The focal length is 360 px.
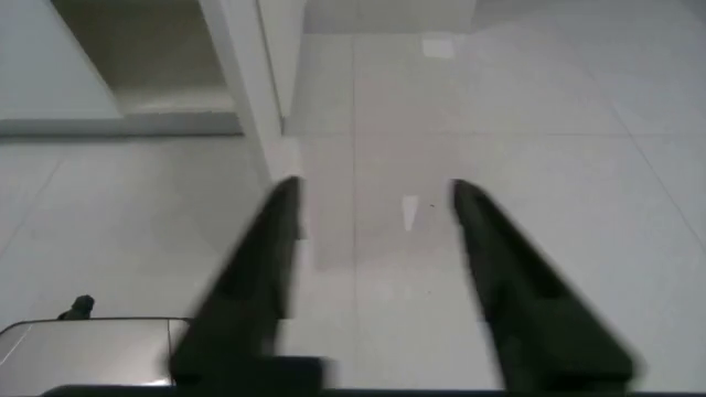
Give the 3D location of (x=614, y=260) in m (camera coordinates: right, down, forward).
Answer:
(0.574, 0.136, 0.785)

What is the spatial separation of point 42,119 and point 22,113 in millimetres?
39

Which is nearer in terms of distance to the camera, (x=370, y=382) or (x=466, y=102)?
(x=370, y=382)

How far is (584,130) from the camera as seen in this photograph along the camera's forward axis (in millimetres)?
1010

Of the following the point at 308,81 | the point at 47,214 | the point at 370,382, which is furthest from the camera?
the point at 308,81

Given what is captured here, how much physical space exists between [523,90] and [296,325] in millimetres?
944

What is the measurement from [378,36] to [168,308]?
41.41 inches

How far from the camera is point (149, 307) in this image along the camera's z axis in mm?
713

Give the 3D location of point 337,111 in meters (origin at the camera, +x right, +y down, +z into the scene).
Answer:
(-0.046, -0.251, 1.043)

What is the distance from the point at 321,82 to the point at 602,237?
0.859 metres

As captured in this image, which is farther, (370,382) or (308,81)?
(308,81)

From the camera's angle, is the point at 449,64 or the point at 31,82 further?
the point at 449,64

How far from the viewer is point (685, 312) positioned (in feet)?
2.379

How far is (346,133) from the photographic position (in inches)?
39.00

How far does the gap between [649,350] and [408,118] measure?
0.741 metres

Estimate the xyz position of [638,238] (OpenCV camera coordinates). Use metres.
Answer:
(0.651, 0.091, 0.818)

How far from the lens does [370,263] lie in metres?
0.776

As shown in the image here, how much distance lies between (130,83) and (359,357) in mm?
857

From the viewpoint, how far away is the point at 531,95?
1086 millimetres

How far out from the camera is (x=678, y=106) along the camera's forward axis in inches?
41.82

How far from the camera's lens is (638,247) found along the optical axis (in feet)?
2.643

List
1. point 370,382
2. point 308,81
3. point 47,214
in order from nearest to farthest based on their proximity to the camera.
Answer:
point 370,382 → point 47,214 → point 308,81

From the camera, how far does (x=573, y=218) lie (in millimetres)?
847
